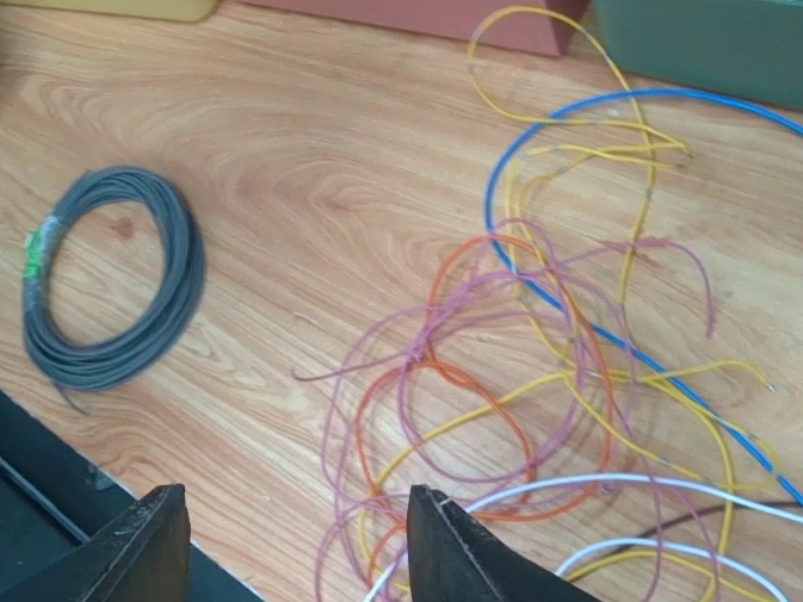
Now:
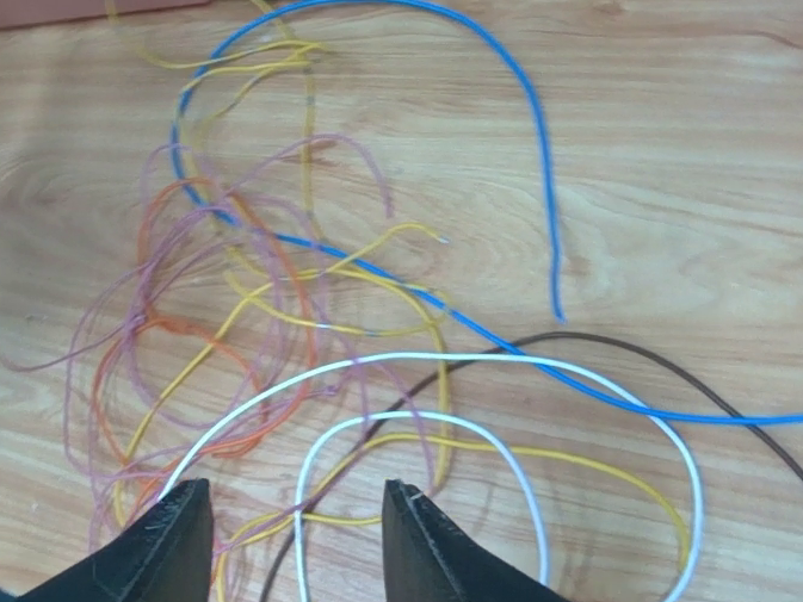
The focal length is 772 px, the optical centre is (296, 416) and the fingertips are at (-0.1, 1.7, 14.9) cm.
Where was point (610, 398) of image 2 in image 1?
out of view
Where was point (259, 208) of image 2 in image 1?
[571, 287]
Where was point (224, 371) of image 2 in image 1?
[496, 435]
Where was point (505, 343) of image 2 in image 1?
out of view
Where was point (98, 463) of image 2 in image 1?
[345, 480]
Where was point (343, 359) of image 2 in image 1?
[639, 472]
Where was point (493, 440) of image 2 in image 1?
out of view
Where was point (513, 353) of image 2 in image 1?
out of view
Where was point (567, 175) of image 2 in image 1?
out of view
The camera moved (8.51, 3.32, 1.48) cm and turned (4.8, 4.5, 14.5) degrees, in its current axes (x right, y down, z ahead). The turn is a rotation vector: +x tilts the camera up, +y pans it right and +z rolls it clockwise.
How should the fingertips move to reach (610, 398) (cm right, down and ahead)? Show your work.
Same point in image 1: out of view, so can't triangulate
Depth: about 22.9 cm
Right of the camera = (x - centre x) * depth / focal length = (610 - 296) * 22.9 / 772 = 9.3 cm
Down from the camera = (y - centre y) * depth / focal length = (398 - 416) * 22.9 / 772 = -0.5 cm
From the fingertips = (right, down, depth) - fingertips = (9.3, -0.5, 22.9) - (-0.1, 1.7, 14.9) = (9.4, -2.2, 8.0) cm
Would the fingertips close on that exact spot? no
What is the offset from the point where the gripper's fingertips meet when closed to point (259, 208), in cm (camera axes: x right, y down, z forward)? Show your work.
Same point in image 1: (571, 287)
Lens distortion: small
Without the rotation = (571, 287) rotated by (-4.8, -4.5, -14.5) degrees = (471, 300)
Shift in x = 471 - 259 = 212 px
Pixels from centre = 471 - 296 = 175 px
Depth = (focal length * move right - pixels from centre * move ahead) / shift = (772 * 8.51 - 175 * 1.48) / 212 = (6569.72 - 259) / 212 = 6310.72 / 212 = 29.8 cm
Right of the camera = (x - centre x) * depth / focal length = (259 - 296) * 29.8 / 772 = -1.4 cm
Down from the camera = (y - centre y) * depth / focal length = (208 - 416) * 29.8 / 772 = -8.0 cm
From the fingertips = (right, down, depth) - fingertips = (-1.4, -8.0, 29.8) - (-0.1, 1.7, 14.9) = (-1.3, -9.7, 14.9) cm
Would the fingertips close on that exact spot? no
